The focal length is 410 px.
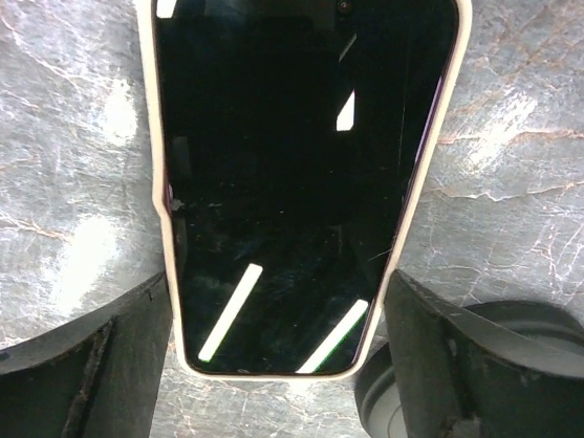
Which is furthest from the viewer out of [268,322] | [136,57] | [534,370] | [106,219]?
[268,322]

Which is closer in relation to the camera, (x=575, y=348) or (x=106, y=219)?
(x=106, y=219)

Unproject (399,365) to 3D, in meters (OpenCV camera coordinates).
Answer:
(0.036, 0.049, 0.136)

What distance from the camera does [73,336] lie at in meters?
0.087

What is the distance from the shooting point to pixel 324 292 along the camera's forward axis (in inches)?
5.88

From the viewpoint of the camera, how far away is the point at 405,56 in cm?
10.5

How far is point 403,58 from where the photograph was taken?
0.344ft

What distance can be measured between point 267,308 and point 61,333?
0.248 feet

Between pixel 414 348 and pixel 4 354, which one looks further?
pixel 414 348

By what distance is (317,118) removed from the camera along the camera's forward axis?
0.112 m

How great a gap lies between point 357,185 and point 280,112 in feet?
0.108

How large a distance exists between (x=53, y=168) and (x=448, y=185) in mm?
122

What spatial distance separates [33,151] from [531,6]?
140 mm

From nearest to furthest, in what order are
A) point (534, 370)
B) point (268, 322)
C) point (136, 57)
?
point (534, 370)
point (136, 57)
point (268, 322)

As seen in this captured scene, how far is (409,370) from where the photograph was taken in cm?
12.5

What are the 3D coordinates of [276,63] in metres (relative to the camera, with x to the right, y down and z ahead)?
(-0.004, -0.039, 0.103)

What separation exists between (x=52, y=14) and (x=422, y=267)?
138 mm

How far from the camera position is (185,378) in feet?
0.606

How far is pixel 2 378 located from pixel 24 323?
0.381ft

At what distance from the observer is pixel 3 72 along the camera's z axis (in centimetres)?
10.4

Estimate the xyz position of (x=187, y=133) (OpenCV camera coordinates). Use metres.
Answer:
(-0.028, -0.023, 0.112)

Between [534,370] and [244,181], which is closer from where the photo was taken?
[534,370]

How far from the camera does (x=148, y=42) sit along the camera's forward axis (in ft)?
0.325
